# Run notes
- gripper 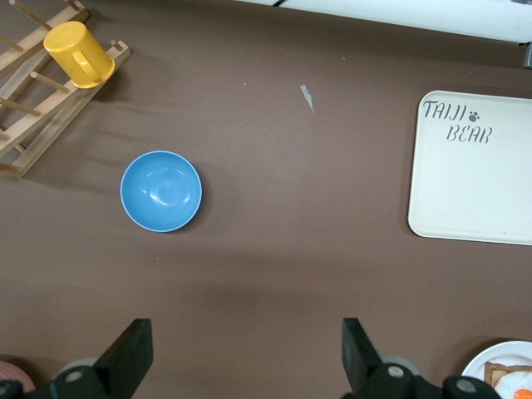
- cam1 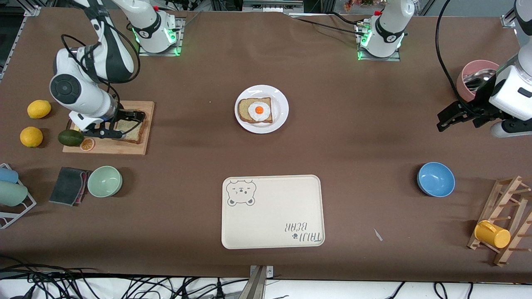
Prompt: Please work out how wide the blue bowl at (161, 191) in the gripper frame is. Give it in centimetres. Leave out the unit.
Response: 14

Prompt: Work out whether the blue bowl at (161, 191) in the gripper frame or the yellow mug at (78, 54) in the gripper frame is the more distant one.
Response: blue bowl

